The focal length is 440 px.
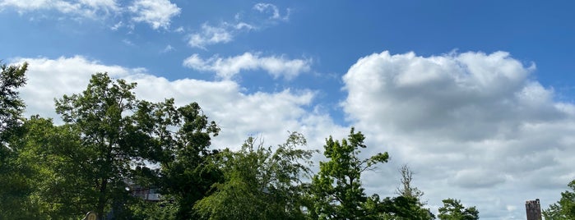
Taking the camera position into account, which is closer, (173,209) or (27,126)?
(27,126)

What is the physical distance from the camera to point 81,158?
3441 centimetres

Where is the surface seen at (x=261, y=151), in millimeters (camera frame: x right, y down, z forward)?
(-1676, 2645, 27922)

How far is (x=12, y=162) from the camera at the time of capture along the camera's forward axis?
27328 millimetres

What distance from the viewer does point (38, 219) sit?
27.0m

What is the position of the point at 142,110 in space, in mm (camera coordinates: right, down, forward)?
(-13111, 37, 39719)

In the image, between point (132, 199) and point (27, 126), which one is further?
point (132, 199)

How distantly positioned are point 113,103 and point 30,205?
13282 mm

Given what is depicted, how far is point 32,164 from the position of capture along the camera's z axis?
100ft

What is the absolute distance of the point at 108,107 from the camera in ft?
122

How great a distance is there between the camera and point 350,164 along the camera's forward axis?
33.0 m

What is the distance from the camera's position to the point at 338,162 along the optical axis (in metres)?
32.9

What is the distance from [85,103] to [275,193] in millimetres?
20507

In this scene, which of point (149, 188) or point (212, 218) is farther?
point (149, 188)

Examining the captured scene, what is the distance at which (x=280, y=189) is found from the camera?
2677cm

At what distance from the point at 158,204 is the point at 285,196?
21.9 meters

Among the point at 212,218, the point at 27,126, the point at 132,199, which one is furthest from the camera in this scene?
the point at 132,199

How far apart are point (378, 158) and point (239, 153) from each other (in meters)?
11.5

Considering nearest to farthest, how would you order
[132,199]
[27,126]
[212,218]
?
1. [212,218]
2. [27,126]
3. [132,199]

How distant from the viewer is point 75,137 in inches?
1398

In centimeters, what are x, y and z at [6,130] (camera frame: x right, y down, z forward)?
(-1779, 128, 2781)

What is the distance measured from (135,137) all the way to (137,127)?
6.19ft

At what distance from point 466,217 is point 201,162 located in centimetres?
3795
